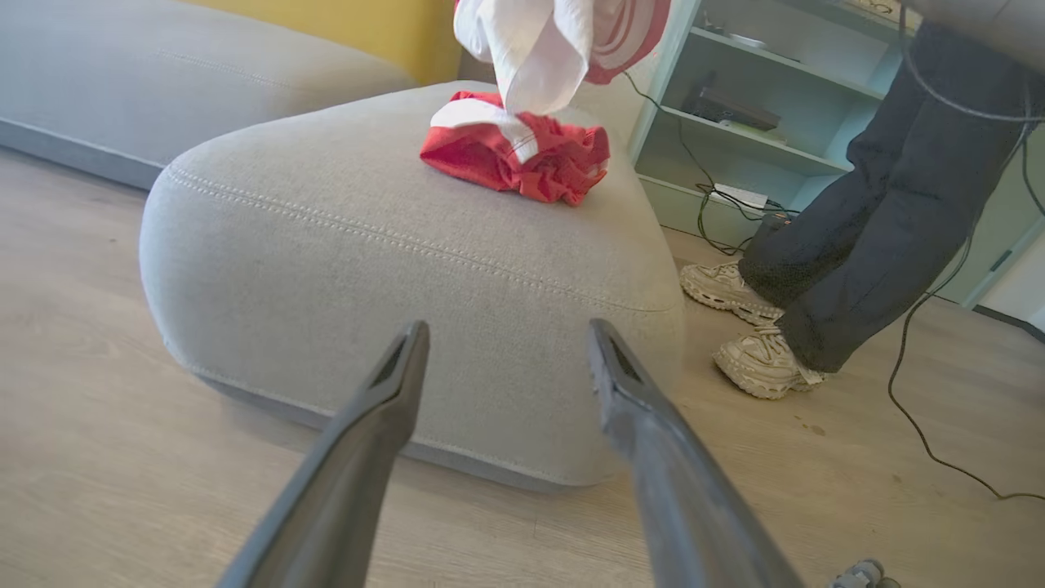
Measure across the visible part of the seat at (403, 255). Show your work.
Actual size ≈ 51.7 cm
Edge pixels: (158, 180), (685, 342)
Size in the image = sqrt((685 - 158)^2 + (342 - 180)^2) = 551 px
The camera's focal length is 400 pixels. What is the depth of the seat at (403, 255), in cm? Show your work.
Depth = focal length * actual size / size in the image = 400 * 51.7 / 551 = 37.5 cm
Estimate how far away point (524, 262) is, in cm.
36.6
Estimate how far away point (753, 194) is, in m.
1.647
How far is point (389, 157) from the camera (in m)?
0.431
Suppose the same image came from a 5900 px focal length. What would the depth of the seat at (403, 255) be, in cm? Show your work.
Depth = focal length * actual size / size in the image = 5900 * 51.7 / 551 = 553.6 cm
